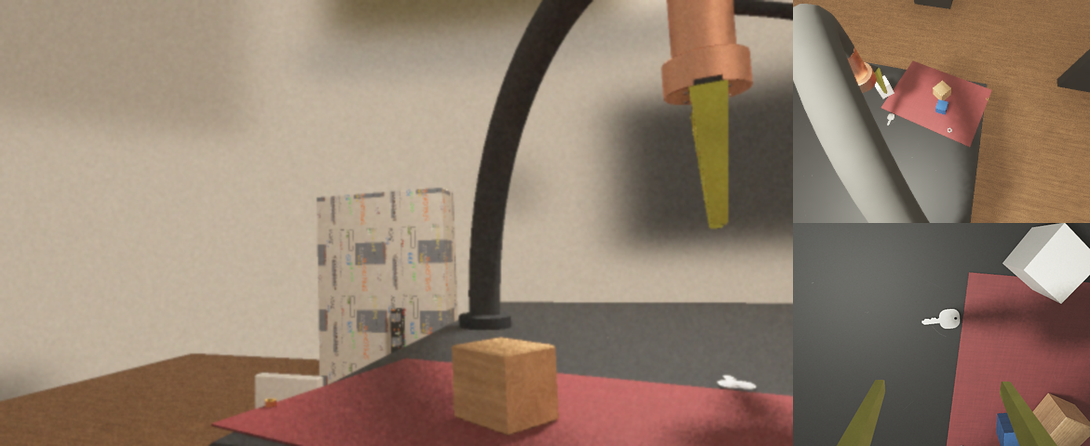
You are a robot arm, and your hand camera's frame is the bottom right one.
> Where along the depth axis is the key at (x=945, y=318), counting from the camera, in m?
0.288 metres.
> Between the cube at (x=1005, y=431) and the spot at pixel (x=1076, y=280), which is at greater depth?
The cube at (x=1005, y=431).
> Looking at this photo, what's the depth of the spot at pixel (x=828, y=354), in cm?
30.7 centimetres.
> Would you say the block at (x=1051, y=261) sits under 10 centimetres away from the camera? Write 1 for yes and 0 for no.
0
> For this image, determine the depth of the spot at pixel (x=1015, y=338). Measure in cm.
30.4 centimetres.
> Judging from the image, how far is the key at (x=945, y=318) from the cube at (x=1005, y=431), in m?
0.187 metres.
